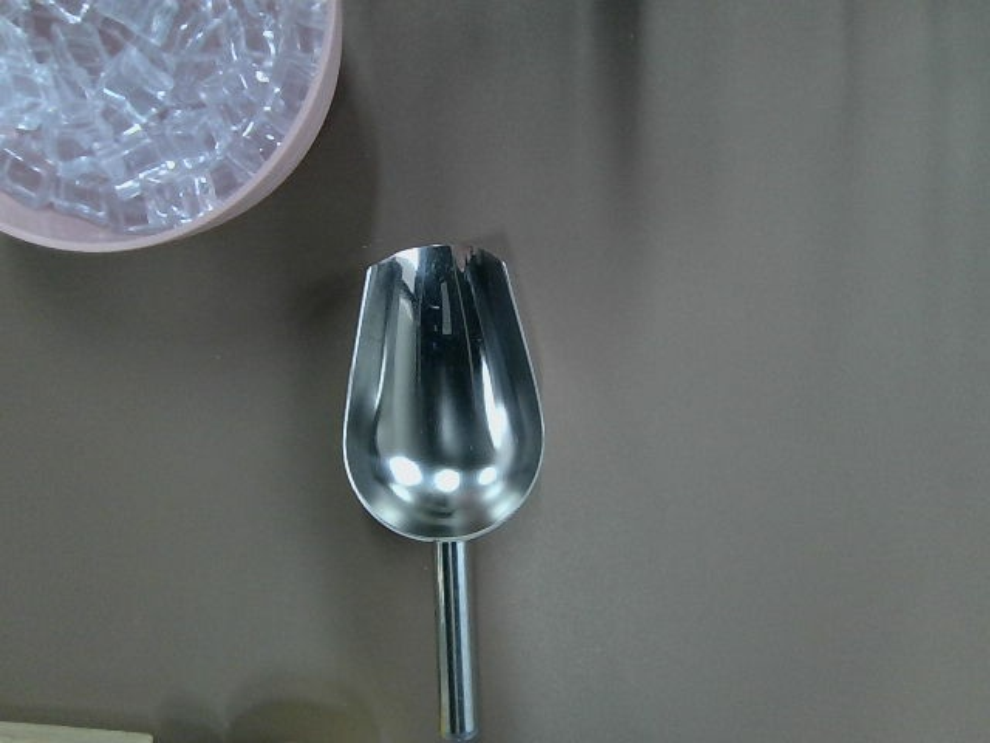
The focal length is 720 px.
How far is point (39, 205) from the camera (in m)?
0.308
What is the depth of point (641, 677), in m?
0.391
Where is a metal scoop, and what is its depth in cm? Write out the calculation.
Location: (441, 418)
Endpoints: (352, 485), (525, 497)
Apparent span = √((525 − 352)² + (497 − 485)²) = 173 px
Physical span ≈ 8.3 cm
Distance from the camera = focal length × physical span ÷ apparent span = 720 × 8.3 ÷ 173 = 34.5 cm
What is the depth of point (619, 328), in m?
0.374
